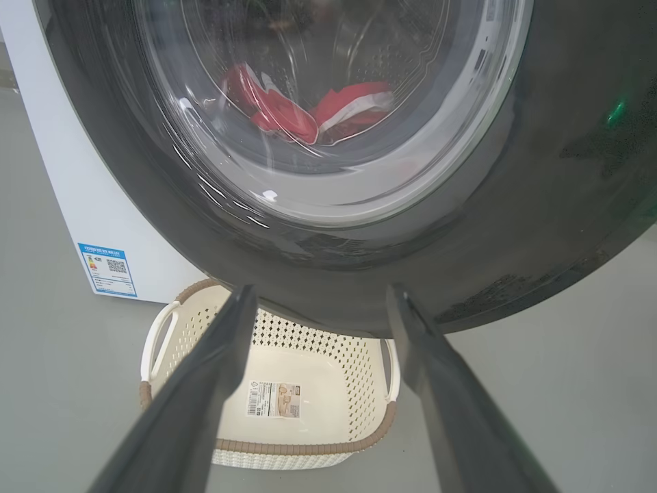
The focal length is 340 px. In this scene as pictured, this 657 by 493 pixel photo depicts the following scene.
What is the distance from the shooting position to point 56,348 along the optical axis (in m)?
0.499

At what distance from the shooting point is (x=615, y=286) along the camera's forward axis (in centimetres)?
93.3

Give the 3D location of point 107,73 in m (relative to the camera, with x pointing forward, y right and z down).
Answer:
(0.292, -0.204, -0.160)

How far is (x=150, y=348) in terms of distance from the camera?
37.5 cm

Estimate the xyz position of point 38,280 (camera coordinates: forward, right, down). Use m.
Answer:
(0.575, -0.526, 0.062)

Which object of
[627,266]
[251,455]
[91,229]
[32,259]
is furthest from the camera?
[627,266]

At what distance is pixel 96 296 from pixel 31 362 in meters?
0.139

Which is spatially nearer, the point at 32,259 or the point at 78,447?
the point at 78,447

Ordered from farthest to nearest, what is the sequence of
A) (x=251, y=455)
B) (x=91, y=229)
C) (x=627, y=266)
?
(x=627, y=266) → (x=91, y=229) → (x=251, y=455)

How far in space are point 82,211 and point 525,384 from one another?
79.5 cm

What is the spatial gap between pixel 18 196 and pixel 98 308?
405 millimetres

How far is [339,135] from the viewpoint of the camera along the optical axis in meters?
0.437

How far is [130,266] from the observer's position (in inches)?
19.99

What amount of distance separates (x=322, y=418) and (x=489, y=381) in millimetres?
328

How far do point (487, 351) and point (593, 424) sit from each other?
209 millimetres

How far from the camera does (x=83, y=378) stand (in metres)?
0.477

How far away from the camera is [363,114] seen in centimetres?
42.4

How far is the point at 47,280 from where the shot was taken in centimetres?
58.0

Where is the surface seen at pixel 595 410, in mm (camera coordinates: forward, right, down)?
(622, 497, 306)

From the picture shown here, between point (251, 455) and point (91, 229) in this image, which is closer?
point (251, 455)

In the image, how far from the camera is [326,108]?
436mm

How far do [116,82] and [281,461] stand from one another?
423 millimetres

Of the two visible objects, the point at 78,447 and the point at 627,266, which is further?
the point at 627,266
